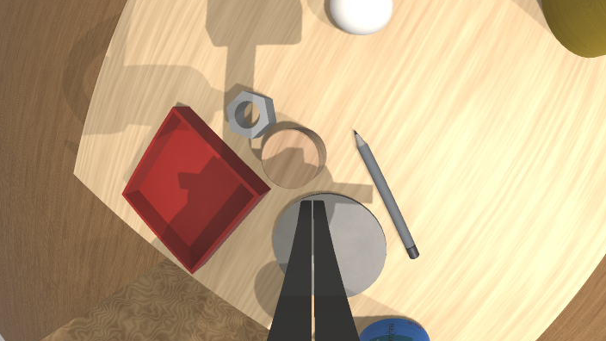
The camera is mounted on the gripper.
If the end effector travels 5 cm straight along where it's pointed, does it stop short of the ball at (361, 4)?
Yes
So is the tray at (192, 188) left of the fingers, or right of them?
The tray at (192, 188)? left.
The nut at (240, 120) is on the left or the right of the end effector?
For the nut at (240, 120), it's left.
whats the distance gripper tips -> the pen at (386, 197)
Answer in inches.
I'd put it at 4.2 in.
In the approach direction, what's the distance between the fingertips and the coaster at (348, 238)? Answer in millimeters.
74 mm or so.
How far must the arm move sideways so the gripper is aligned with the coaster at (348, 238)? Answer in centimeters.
2.9 cm to the right or so.
